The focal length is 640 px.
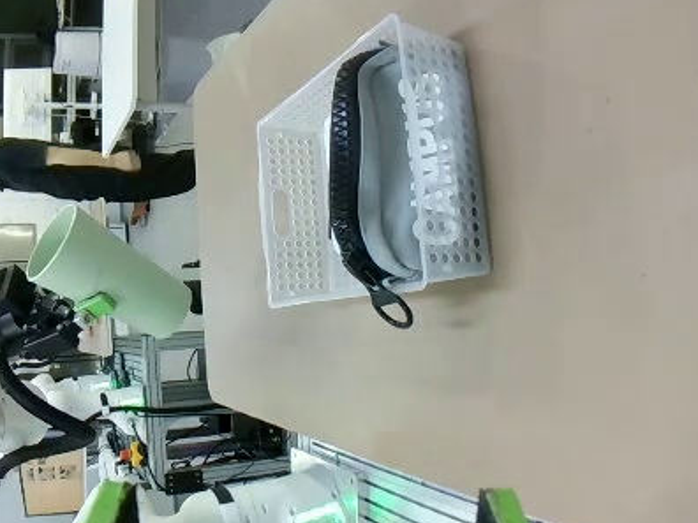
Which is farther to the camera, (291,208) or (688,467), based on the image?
(291,208)

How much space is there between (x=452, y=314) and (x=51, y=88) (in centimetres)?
321.7

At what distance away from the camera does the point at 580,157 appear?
1.453ft

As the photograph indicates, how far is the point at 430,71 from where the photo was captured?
1.576 feet

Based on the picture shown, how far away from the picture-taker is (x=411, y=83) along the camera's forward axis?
462mm

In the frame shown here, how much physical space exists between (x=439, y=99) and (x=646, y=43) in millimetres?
165

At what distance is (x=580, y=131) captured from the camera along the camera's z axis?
0.439 metres

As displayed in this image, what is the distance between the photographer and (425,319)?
0.673 m

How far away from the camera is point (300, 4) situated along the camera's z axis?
2.808 feet

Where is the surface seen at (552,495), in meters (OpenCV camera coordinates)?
(0.176, 0.192, 0.499)

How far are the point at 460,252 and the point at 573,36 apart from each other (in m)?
0.182

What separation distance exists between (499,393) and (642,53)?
12.61 inches

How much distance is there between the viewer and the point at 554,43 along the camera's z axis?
1.465ft

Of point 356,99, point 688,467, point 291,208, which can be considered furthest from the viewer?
point 291,208

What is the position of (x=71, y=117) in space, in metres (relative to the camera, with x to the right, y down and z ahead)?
(-1.483, -0.812, 3.216)

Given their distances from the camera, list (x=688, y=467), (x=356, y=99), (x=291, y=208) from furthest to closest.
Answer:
(x=291, y=208)
(x=356, y=99)
(x=688, y=467)

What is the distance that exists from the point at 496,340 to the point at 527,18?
276 millimetres

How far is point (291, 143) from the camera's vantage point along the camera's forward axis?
76.2 centimetres

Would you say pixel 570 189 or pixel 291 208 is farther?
pixel 291 208

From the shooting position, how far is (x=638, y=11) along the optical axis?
1.211ft

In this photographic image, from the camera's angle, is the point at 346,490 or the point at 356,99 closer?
the point at 356,99

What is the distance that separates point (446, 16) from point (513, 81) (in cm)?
11.5

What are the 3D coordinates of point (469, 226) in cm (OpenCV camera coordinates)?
(9.4, -2.8, 49.4)
